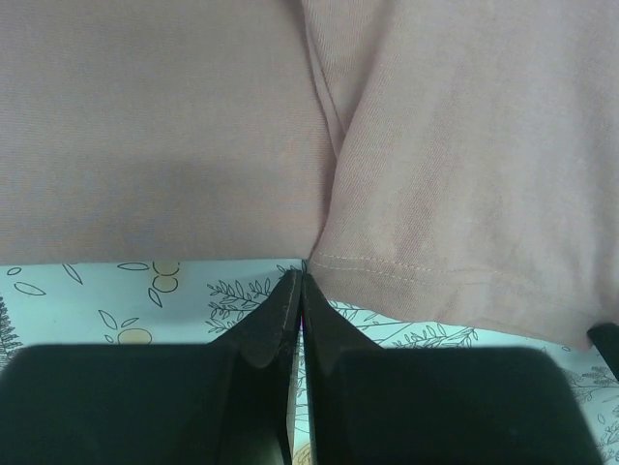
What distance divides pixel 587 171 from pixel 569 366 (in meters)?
0.122

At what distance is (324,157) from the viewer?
0.132 meters

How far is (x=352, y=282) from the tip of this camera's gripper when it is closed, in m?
0.024

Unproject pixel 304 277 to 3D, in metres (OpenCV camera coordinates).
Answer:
(0.001, 0.015, 0.136)

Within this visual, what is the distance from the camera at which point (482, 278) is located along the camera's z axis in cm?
17.0

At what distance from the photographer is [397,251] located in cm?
15.3

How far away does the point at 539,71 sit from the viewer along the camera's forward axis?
13.0cm

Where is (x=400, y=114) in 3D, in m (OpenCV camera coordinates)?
(0.033, -0.041, 0.128)

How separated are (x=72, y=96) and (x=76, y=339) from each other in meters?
0.092

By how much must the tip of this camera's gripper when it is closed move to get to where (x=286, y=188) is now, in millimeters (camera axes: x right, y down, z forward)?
(-4, -35, -15)

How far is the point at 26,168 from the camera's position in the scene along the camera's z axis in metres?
0.116

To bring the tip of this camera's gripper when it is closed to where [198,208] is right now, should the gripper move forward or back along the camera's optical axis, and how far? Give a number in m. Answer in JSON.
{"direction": "back", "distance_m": 0.018}

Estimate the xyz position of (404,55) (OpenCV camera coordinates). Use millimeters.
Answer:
(32, -56, 118)

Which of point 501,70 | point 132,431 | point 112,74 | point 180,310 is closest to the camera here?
point 132,431

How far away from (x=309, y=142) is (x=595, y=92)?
0.106 metres

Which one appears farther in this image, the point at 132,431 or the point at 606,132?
the point at 606,132

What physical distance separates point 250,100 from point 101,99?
1.71 inches

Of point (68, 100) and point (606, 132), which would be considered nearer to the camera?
point (68, 100)

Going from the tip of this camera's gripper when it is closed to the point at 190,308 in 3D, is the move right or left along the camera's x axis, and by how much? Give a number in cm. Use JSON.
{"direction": "left", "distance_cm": 4.3}

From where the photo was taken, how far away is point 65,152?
11.5cm

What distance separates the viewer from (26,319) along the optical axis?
13.9 cm

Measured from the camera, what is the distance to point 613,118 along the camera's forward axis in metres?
0.140

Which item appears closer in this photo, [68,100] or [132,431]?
[132,431]

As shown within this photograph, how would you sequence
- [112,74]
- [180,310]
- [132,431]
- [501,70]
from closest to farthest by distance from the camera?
[132,431] < [112,74] < [501,70] < [180,310]

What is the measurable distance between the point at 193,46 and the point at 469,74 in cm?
9.0

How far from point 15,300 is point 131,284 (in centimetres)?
4.0

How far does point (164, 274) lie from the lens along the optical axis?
14.1 centimetres
